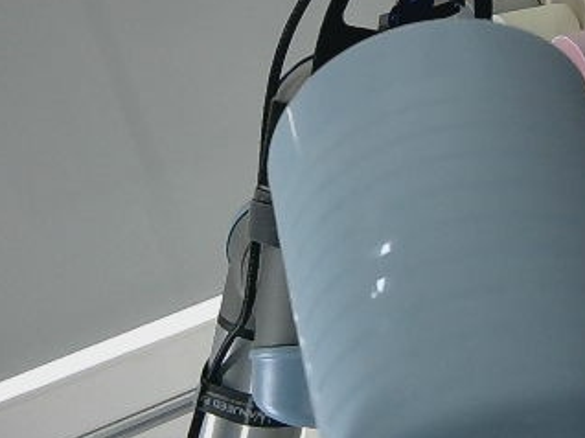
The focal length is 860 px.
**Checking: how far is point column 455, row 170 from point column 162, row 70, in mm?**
1840 millimetres or so.

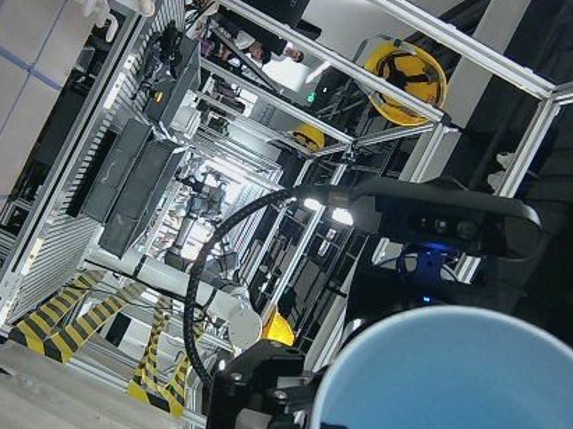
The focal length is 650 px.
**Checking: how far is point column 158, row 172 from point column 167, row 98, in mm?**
373 millimetres or so.

